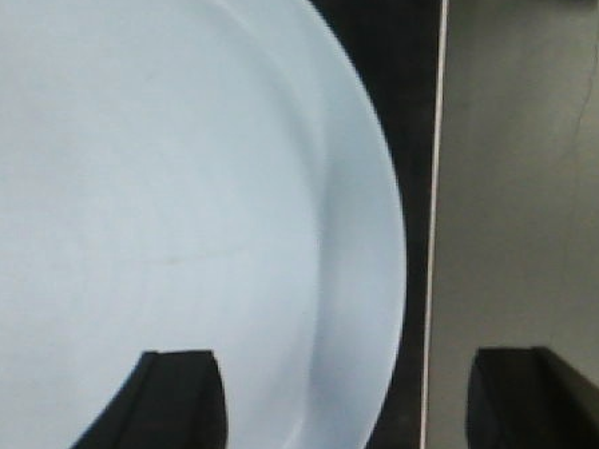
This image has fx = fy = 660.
From where the camera is, is the spot at column 345, row 123 the more distant one compared to the spot at column 526, row 360? (Y/N)

Y

How much distance separates the camera from the spot at column 161, row 338? Report lengths in mm.

179

What is the distance between the spot at column 526, row 360 and the spot at column 345, row 123, measured point to point? Report lengths in mm.

79

